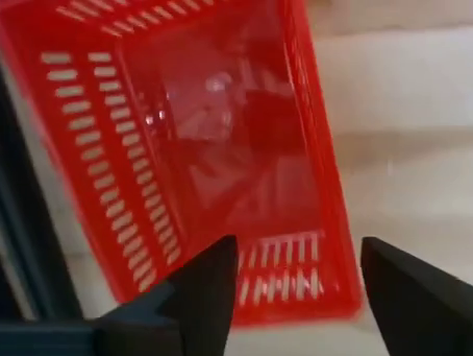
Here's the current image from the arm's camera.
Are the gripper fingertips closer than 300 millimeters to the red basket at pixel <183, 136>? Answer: yes
